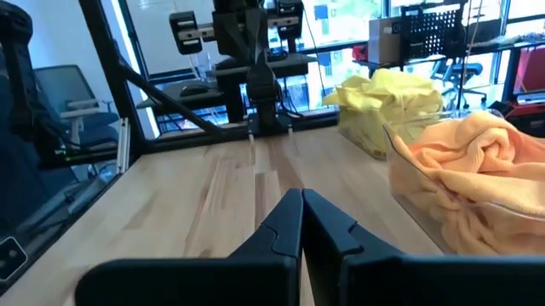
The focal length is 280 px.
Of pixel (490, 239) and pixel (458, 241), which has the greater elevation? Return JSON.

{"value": "pixel (490, 239)"}

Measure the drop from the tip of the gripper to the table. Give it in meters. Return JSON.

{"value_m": 0.192}

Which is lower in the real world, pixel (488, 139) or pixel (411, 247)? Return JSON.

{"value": "pixel (411, 247)"}

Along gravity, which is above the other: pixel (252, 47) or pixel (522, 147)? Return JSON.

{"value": "pixel (252, 47)"}

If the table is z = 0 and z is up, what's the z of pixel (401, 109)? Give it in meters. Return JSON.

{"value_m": 0.102}

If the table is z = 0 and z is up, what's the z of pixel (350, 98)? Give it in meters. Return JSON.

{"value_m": 0.111}

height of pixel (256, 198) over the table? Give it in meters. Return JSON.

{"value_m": 0.000}

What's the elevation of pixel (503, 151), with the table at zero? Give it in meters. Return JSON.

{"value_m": 0.102}

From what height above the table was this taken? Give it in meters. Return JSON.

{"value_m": 0.253}

